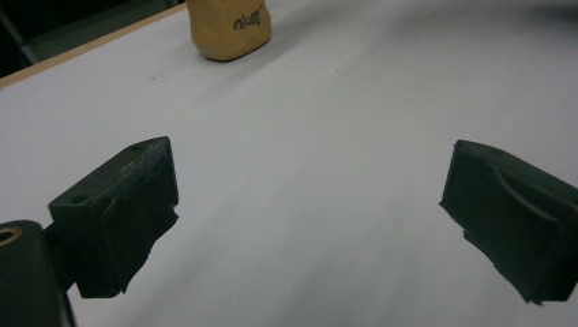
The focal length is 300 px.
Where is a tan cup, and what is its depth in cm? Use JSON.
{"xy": [229, 22], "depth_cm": 27.4}
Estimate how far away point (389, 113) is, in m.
0.215
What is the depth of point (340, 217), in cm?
15.8
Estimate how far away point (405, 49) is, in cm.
28.1
